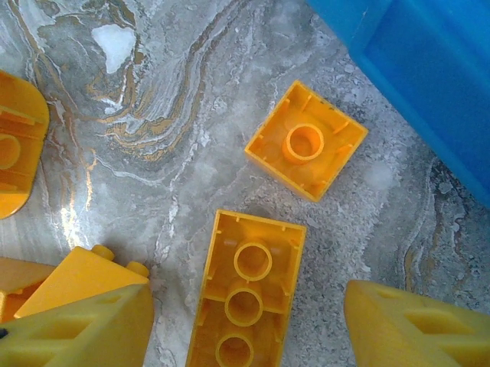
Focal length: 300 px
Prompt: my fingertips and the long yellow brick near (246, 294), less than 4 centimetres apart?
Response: yes

